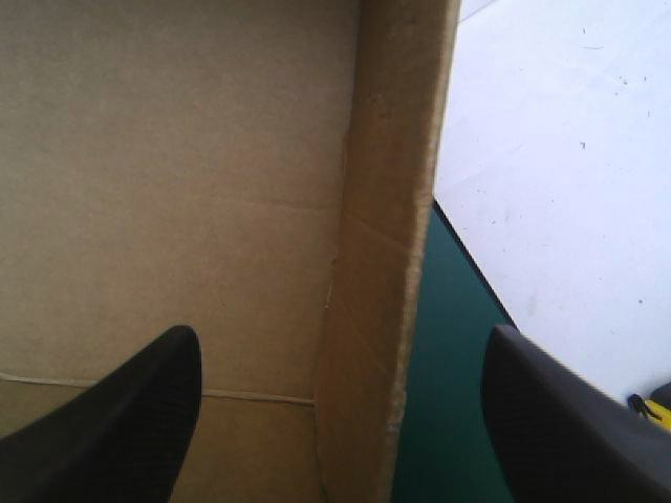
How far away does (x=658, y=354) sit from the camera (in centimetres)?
23.9

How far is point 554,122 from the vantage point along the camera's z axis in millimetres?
228

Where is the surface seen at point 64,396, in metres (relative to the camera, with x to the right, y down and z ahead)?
(-0.102, 0.064, 0.198)

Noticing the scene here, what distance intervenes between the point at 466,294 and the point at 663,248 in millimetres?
93

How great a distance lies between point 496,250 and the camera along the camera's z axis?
230 millimetres

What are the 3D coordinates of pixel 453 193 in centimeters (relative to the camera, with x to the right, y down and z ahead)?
(5.2, -1.5, 22.6)

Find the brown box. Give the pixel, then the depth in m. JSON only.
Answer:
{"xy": [158, 158], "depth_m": 0.199}

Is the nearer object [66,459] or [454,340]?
[66,459]

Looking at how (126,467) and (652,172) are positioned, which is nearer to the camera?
(126,467)

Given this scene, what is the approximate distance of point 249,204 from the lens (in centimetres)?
20.4

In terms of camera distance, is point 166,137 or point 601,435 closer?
point 601,435

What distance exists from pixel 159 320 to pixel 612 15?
23.0 cm

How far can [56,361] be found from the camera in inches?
7.96

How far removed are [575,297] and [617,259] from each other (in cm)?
2.5

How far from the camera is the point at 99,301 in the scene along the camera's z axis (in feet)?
0.662

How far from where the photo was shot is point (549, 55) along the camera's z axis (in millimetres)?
225

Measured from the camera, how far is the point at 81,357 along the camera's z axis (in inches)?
7.99
